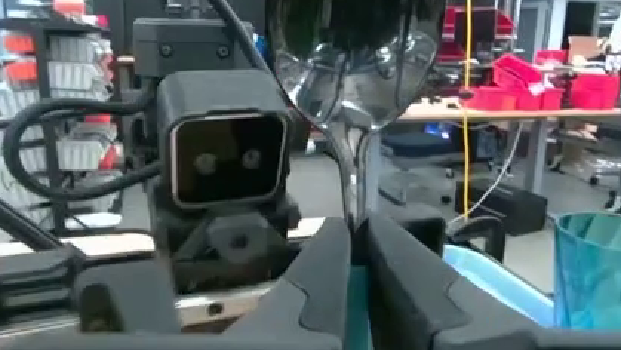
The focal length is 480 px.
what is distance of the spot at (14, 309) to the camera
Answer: 14.9 cm
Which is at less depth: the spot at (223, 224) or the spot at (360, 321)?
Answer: the spot at (360, 321)
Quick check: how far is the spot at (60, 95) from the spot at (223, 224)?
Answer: 250.9 cm
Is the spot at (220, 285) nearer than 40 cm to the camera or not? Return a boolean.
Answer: true
